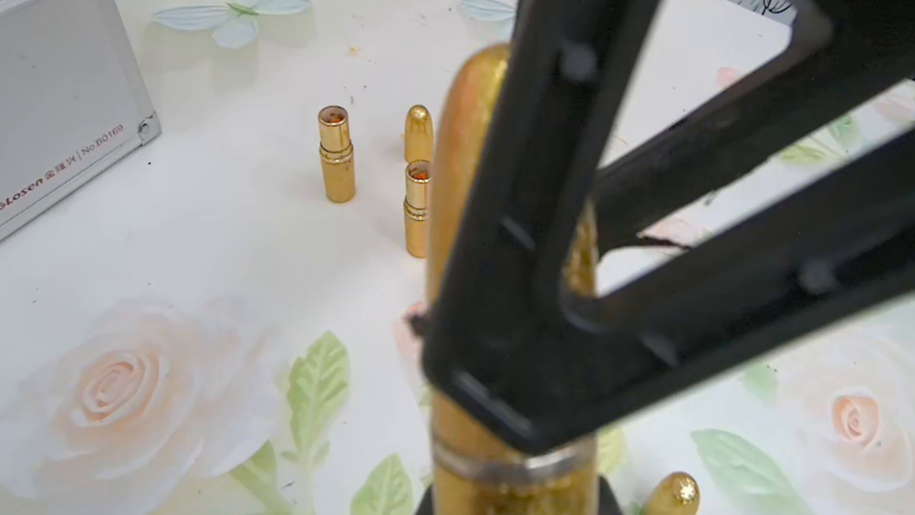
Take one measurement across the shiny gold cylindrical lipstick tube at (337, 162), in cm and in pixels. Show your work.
Real size ≈ 5.9 cm
Endpoints: (332, 105), (341, 202)
Size in the image = √((341 - 332)² + (202 - 105)²) = 97 px
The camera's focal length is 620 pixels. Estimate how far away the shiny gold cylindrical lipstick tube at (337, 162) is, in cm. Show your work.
Distance from the camera = focal length × real size / size in the image = 620 × 5.9 / 97 = 37.7 cm
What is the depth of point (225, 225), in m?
0.37
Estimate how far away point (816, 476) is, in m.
0.30
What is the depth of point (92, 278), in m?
0.33
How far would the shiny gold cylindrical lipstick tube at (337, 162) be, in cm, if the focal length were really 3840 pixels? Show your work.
Distance from the camera = focal length × real size / size in the image = 3840 × 5.9 / 97 = 233.6 cm
